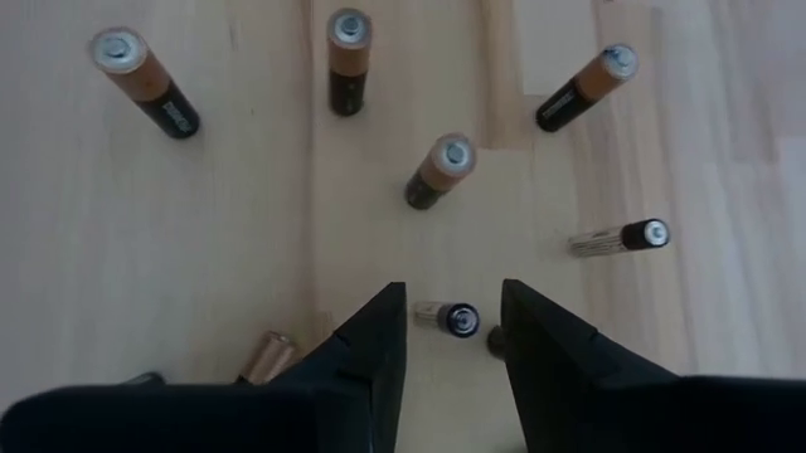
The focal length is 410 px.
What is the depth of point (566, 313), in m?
0.083
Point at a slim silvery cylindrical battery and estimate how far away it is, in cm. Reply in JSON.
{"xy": [642, 234], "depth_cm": 13.8}
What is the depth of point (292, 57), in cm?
16.8
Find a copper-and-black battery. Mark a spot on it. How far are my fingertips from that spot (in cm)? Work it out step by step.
Where the fingertips would meet: pixel (446, 298), depth ≈ 10.9 cm
Copper-and-black battery: pixel (348, 24), depth ≈ 12.2 cm
Forward = object depth - fingertip depth = 12.2 - 10.9 = 1.3 cm
Right of the fingertips ≈ -2.8 cm
Down from the fingertips ≈ -7.9 cm
Straight-line distance = √(forward² + right² + down²) = √(1.3² + (-2.8)² + (-7.9)²) = 8.5 cm
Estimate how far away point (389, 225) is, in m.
0.164
